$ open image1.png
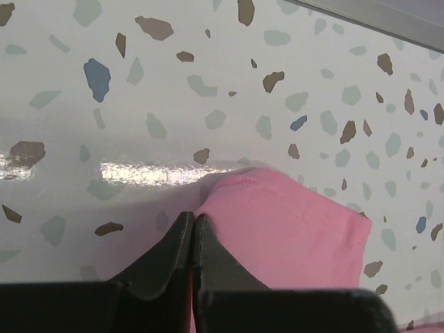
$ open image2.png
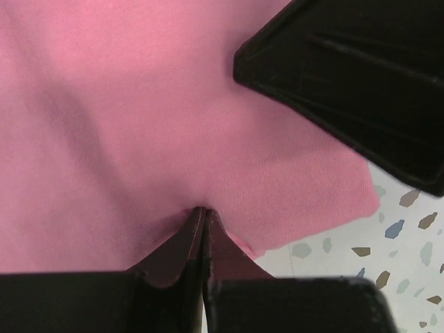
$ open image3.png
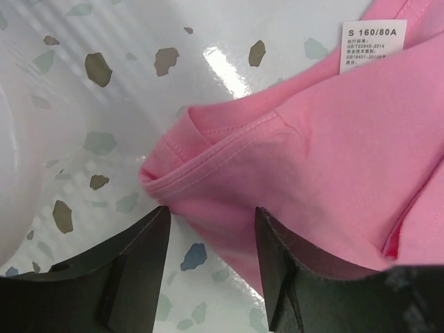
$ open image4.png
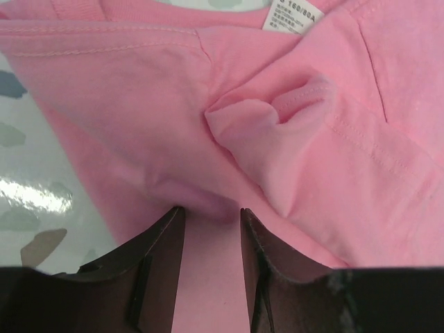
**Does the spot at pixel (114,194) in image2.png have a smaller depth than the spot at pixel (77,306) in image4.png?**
no

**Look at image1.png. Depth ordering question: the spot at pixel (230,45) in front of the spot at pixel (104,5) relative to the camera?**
no

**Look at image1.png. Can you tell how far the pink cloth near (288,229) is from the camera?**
205 mm

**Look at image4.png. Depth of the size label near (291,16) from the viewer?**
151 mm

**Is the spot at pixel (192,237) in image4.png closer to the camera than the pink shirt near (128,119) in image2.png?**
no

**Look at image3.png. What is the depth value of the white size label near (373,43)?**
142 mm

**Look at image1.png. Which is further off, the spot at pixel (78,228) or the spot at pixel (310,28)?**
the spot at pixel (310,28)

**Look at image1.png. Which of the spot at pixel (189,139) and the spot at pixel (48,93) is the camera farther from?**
the spot at pixel (189,139)

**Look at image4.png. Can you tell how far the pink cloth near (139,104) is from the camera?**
136 mm

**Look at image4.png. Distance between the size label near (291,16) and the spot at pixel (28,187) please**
164 mm

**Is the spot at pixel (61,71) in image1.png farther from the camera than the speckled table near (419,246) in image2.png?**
no

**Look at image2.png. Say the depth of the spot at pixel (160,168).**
128 mm

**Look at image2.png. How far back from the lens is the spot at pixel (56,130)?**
112 mm

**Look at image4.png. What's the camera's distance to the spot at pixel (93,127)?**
132 mm

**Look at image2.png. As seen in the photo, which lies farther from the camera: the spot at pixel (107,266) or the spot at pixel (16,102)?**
the spot at pixel (107,266)

